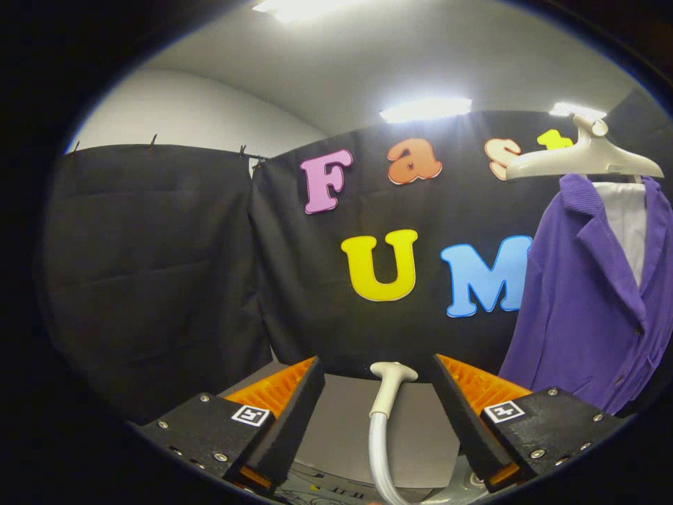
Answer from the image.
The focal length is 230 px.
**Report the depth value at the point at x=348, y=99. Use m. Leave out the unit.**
1.970

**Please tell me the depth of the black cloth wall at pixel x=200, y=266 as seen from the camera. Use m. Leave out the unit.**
0.858

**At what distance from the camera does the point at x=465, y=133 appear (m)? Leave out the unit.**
0.730

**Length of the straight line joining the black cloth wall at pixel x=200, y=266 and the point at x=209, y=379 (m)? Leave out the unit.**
0.567

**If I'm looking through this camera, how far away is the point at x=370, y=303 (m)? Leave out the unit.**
0.921

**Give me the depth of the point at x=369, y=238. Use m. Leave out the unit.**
0.930

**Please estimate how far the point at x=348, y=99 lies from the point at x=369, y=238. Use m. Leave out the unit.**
2.122

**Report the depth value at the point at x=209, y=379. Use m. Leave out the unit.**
0.749

